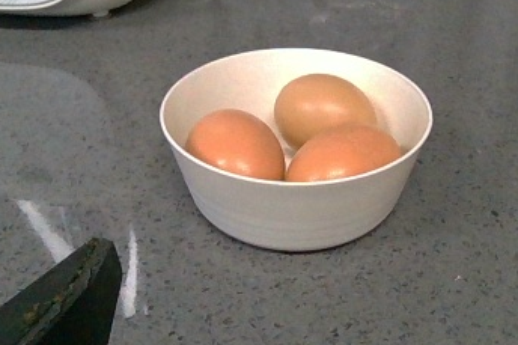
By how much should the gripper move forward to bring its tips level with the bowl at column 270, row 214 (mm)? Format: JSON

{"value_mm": 109}

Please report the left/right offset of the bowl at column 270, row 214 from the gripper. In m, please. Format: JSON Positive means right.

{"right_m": -0.021}

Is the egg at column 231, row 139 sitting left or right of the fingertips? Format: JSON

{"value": "left"}

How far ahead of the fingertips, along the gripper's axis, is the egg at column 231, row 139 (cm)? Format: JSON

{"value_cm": 14.0}

